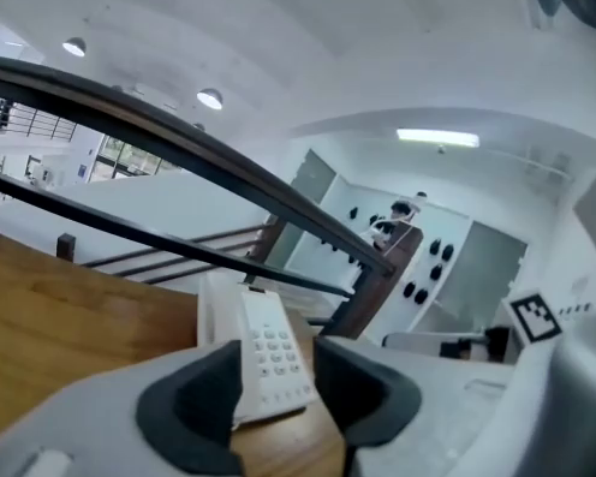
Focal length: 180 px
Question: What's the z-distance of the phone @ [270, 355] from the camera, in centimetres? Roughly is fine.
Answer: 34

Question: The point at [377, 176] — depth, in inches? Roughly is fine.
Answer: 186

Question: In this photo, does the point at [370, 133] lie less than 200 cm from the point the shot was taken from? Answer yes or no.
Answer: No

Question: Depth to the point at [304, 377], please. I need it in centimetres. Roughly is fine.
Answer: 34

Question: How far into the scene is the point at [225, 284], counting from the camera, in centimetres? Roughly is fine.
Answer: 42

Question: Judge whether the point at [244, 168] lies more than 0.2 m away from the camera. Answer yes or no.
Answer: Yes

